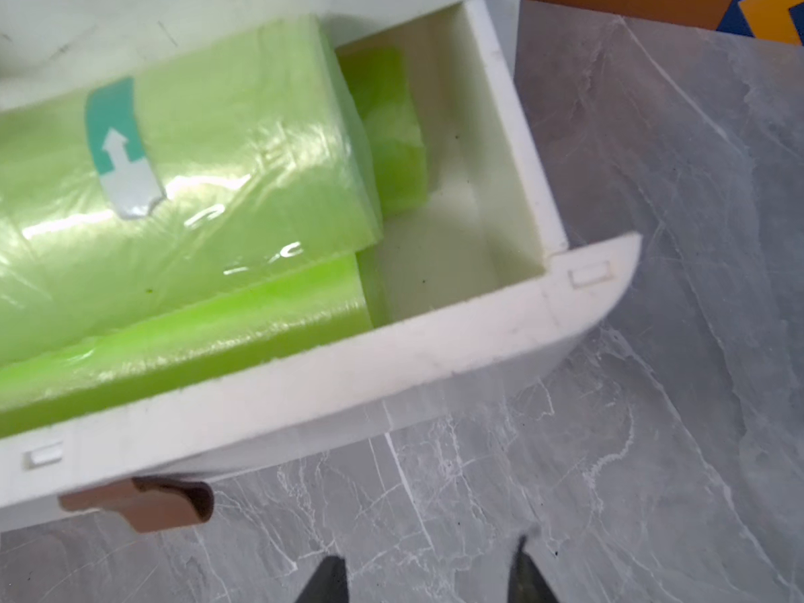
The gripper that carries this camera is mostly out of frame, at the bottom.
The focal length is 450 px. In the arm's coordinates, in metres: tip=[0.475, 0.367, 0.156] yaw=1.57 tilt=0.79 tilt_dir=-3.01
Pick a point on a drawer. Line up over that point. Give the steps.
Drawer: pixel (499, 298)
Where the gripper would land: (463, 525)
Offset right in the picture ≈ 0.017 m
Offset up in the picture ≈ 0.054 m
Picture right, in the arm's axes = (cos(yaw), sin(yaw)) = (cos(1.57), sin(1.57)) = (0.001, 1.000)
Picture up, in the arm's axes = (-sin(yaw), cos(yaw)) = (-1.000, 0.001)
Move = offset right · picture right + offset up · picture up = 0.017 · (0.001, 1.000) + 0.054 · (-1.000, 0.001) = (-0.054, 0.017) m
New position = tip + move = (0.475, 0.367) + (-0.054, 0.017) = (0.421, 0.384) m
Distance to move = √((-0.054)² + 0.017²) = 0.057 m
Lined up already (within 0.02 m)? 0.057 ≥ 0.02, so no
